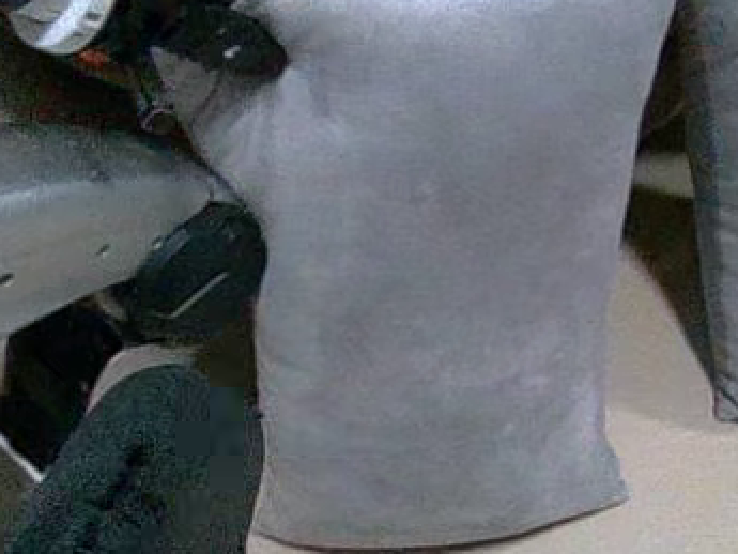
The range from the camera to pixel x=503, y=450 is 556 millimeters.
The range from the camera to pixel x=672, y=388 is 672 millimeters.
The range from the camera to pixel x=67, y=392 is 538 millimeters.
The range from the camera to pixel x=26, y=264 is 372 millimeters.
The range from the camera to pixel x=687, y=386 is 672 millimeters.
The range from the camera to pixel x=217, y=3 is 394 millimeters.
